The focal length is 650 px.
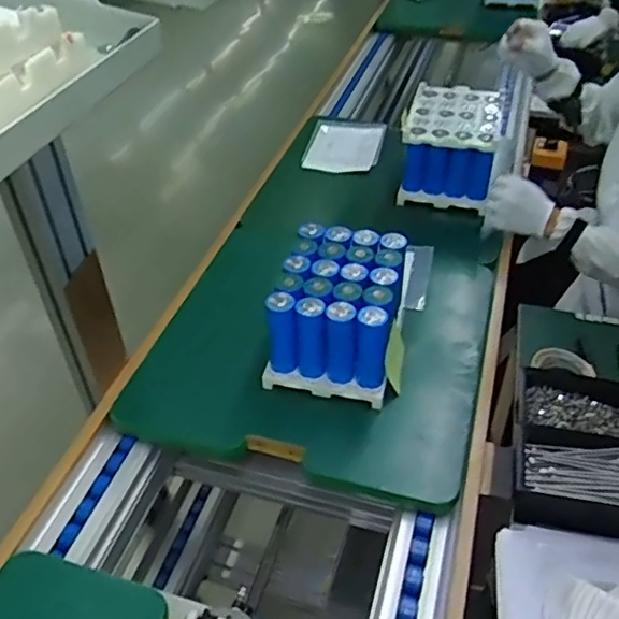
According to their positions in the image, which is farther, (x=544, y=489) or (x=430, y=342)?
(x=430, y=342)

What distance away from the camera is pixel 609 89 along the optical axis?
122.1cm

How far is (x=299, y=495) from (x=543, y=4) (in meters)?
2.058

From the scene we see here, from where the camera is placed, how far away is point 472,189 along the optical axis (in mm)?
1272

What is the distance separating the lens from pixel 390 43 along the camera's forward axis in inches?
88.72

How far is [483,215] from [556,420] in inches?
18.23

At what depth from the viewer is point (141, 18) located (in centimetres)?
52.3

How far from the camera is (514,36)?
120.0 cm

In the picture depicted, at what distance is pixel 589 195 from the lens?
2.678 m

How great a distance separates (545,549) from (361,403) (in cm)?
30.2

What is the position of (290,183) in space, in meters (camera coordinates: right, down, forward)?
(-0.042, -0.282, 1.445)

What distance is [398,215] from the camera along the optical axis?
137.0 cm

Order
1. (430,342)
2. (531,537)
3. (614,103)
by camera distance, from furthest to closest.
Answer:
(614,103), (430,342), (531,537)

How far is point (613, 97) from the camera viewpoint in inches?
48.09

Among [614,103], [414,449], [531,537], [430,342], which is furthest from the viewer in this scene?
[614,103]

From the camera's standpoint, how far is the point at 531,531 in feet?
2.629

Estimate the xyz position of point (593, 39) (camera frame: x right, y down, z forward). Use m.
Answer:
(0.771, -0.733, 1.755)

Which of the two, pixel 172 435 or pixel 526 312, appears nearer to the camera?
pixel 172 435

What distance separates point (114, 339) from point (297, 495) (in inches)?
14.34

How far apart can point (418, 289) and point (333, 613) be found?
0.644 m

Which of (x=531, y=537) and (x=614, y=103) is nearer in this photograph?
(x=531, y=537)

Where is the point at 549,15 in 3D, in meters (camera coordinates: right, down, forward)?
(0.827, -1.012, 2.226)

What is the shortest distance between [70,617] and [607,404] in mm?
750
